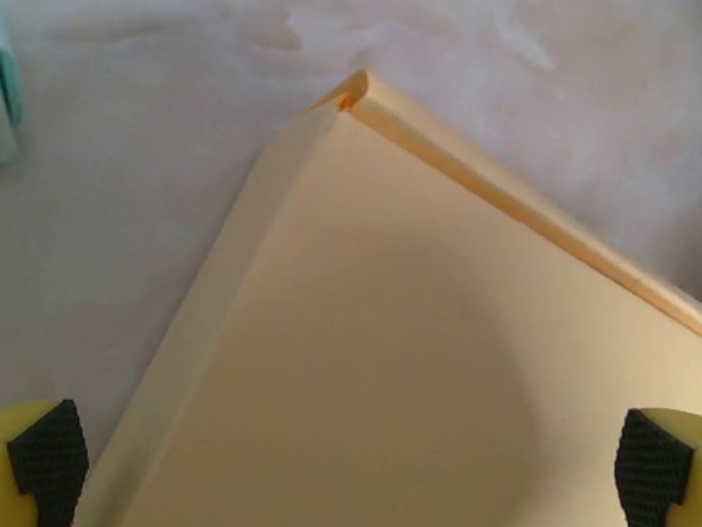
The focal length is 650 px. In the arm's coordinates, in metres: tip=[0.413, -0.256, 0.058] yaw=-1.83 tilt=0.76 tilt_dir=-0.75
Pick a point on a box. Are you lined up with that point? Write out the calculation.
Box: pixel (407, 344)
Spot straight below the gripper: (347, 436)
Error right in the picture: about 0.009 m
Error up in the picture: about 0.014 m
Picture right, in the arm's axes = (cos(yaw), sin(yaw)) = (cos(-1.83), sin(-1.83)) = (-0.256, -0.967)
Picture up, in the arm's axes = (-sin(yaw), cos(yaw)) = (0.967, -0.256)
Move = error right * picture right + error up * picture up = 0.009 * (-0.256, -0.967) + 0.014 * (0.967, -0.256) = (0.011, -0.012) m
New position = tip + move = (0.413, -0.256) + (0.011, -0.012) = (0.424, -0.268) m
Distance to move = sqrt(0.011^2 + (-0.012)^2) = 0.016 m
Lined up (within 0.02 m)? 0.016 < 0.02, so yes
